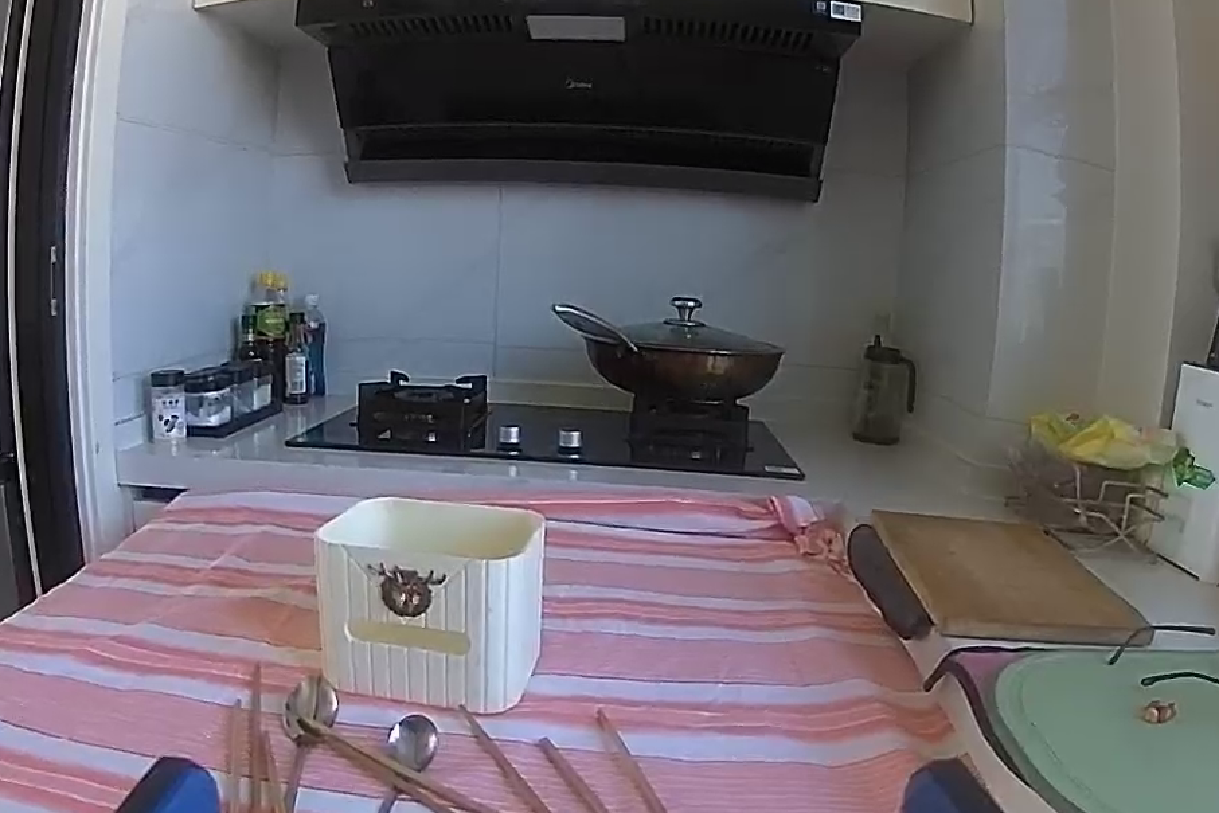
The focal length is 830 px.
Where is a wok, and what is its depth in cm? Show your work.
Position in the image: (656, 360)
Edge pixels: (586, 344), (783, 354)
Apparent span = √((783 - 586)² + (354 - 344)²) = 197 px
True span ≈ 30.6 cm
Depth = focal length · true span / apparent span = 830 · 30.6 / 197 = 128.9 cm
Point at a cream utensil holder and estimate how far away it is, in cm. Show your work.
Position in the image: (425, 591)
Edge pixels: (317, 594), (539, 614)
Apparent span = √((539 - 317)² + (614 - 594)²) = 223 px
True span ≈ 17.1 cm
Depth = focal length · true span / apparent span = 830 · 17.1 / 223 = 63.6 cm
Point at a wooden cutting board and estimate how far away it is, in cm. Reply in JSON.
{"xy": [985, 579], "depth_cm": 70.4}
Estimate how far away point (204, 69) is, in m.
1.204
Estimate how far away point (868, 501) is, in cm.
104.0
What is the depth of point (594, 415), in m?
1.475
